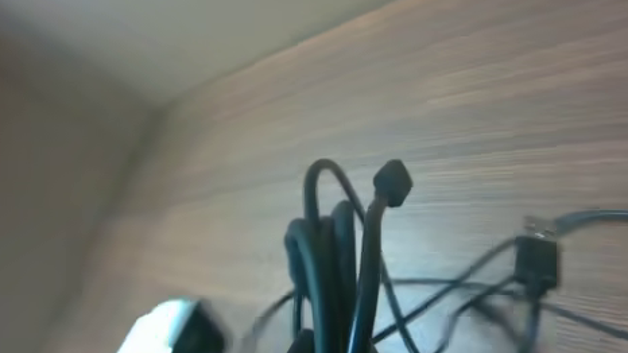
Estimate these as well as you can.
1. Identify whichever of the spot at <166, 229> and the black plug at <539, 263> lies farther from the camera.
The spot at <166, 229>.
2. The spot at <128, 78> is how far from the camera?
93.3 cm.
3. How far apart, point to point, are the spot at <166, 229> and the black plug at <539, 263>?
55.7 cm.
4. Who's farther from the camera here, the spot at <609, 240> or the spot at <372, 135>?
The spot at <372, 135>.
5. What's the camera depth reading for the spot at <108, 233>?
85.5 cm.
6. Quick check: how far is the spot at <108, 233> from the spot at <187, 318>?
69.8 cm.
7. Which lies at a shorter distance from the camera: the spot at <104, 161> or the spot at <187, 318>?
The spot at <187, 318>.
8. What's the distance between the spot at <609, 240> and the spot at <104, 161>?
94.5 cm.
